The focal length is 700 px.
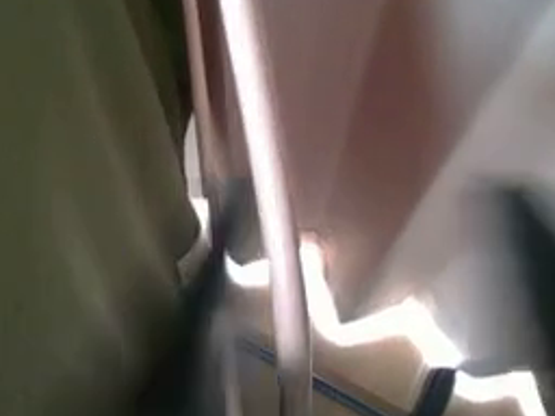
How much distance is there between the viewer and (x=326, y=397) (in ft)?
3.329

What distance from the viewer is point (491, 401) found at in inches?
40.07

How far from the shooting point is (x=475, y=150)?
57.7cm

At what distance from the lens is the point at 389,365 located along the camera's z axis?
102.8cm

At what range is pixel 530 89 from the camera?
0.472 m

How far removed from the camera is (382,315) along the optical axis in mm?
1041
